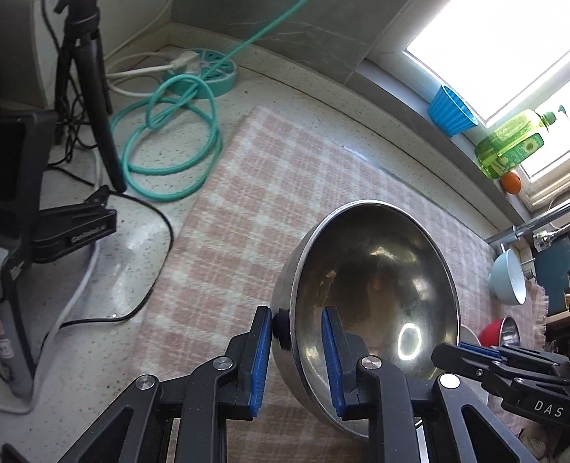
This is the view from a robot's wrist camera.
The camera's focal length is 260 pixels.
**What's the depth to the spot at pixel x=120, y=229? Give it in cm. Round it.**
It's roughly 22 centimeters from the lens.

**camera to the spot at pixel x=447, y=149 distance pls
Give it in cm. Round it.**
The depth is 45 centimeters.

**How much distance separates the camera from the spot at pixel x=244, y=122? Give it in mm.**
The camera is 286 millimeters from the spot at pixel x=244, y=122.

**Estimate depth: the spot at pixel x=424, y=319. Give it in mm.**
The spot at pixel x=424, y=319 sits about 168 millimeters away.

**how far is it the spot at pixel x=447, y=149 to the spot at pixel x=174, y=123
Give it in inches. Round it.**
I get 20 inches.

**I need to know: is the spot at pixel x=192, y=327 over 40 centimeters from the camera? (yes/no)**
no

